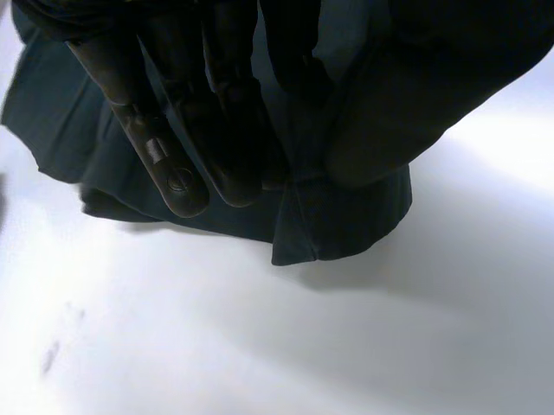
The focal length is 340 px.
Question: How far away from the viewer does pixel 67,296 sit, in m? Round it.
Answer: 0.30 metres.

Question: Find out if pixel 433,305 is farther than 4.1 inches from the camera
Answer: Yes.

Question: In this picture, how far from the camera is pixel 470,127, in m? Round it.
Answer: 0.25 metres.

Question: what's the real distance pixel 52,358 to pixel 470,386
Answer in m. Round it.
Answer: 0.32 metres.

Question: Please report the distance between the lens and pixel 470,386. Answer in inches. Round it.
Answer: 8 inches.

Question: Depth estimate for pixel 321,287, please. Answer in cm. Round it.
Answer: 24 centimetres.

